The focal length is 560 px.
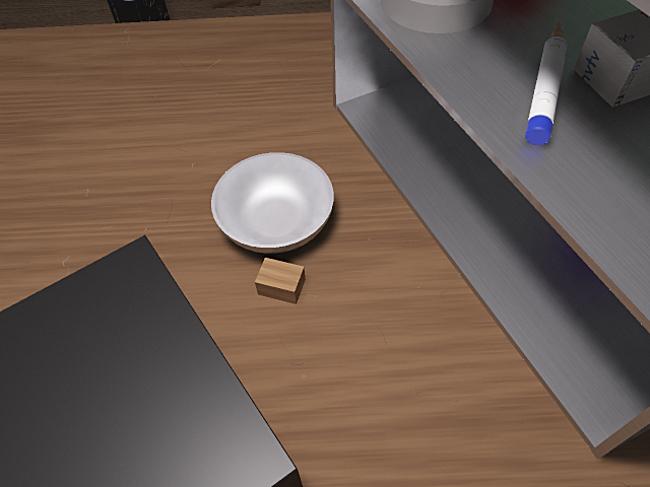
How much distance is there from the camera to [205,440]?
0.35m

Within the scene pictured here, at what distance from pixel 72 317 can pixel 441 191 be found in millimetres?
334

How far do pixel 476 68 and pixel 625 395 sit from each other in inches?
10.46

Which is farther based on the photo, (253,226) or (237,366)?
(253,226)

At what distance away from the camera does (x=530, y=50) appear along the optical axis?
1.406 feet

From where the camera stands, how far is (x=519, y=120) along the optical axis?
38.6 centimetres

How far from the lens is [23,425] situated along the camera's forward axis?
36.1 cm

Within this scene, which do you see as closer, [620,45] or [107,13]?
[620,45]

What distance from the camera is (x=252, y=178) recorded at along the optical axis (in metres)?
0.54

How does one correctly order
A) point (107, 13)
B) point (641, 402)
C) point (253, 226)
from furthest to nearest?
point (107, 13), point (253, 226), point (641, 402)

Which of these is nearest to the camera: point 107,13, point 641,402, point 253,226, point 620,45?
point 620,45

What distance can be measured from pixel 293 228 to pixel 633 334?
294mm

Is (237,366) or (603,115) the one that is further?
(237,366)

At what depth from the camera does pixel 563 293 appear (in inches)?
18.39

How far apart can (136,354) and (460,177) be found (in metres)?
0.33

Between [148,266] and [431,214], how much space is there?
25.2 centimetres

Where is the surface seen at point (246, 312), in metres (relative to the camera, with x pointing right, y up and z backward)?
(-0.066, -0.058, -0.474)

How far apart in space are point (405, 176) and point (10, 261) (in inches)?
14.72

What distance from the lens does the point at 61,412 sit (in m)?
0.36

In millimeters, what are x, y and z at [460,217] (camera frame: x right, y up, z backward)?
(124, 24, -515)

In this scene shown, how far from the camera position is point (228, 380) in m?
0.37

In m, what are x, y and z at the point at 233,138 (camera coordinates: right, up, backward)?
(-0.096, 0.110, -0.592)

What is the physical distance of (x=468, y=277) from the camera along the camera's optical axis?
47.9 centimetres
